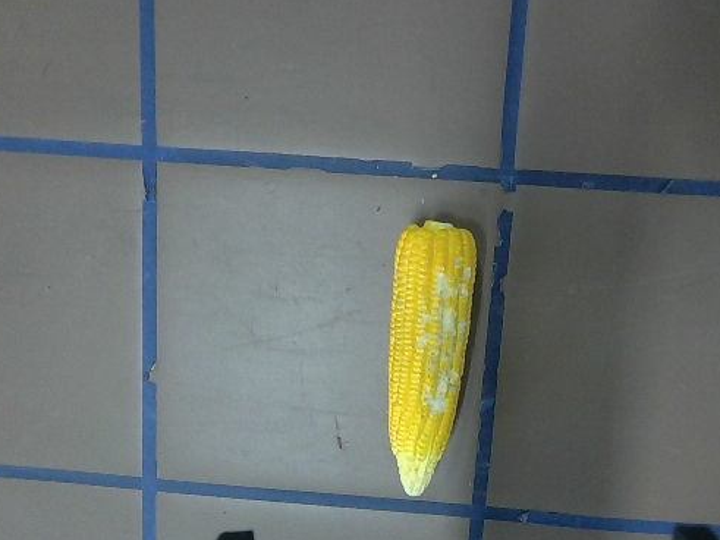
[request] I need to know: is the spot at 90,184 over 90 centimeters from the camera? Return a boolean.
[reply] false
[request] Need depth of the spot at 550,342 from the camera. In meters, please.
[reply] 0.459 meters
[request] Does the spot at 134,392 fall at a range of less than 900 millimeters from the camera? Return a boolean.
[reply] true
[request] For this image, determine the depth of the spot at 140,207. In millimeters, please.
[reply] 479 millimeters
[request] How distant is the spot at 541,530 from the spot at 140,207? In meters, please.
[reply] 0.366 meters
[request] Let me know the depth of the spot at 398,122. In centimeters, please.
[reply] 45.0 centimeters
